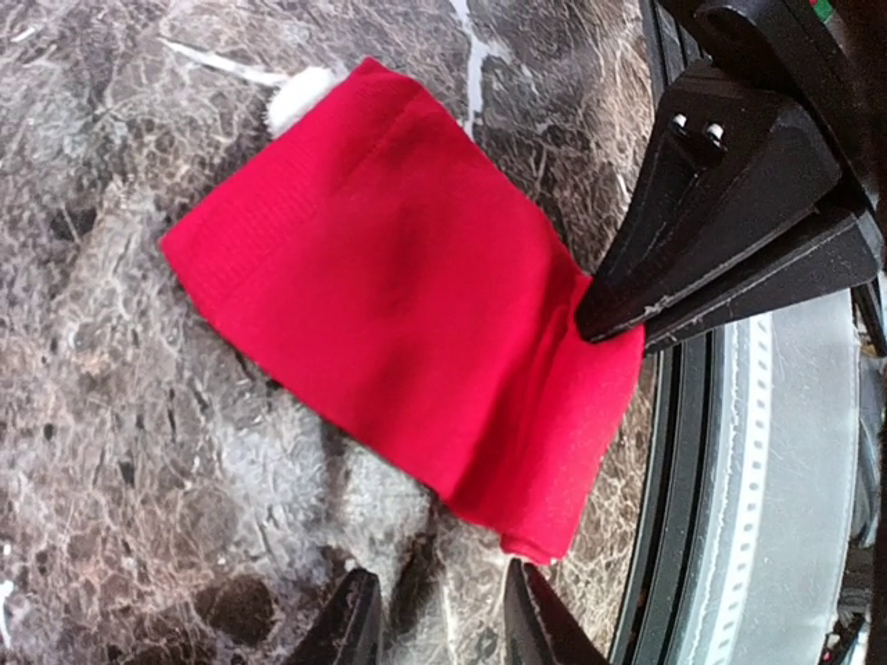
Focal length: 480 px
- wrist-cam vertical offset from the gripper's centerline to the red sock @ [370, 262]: Up by 5.7 cm.
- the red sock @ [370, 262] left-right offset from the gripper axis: Left by 1.5 cm.
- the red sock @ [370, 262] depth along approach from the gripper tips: 3.8 cm.
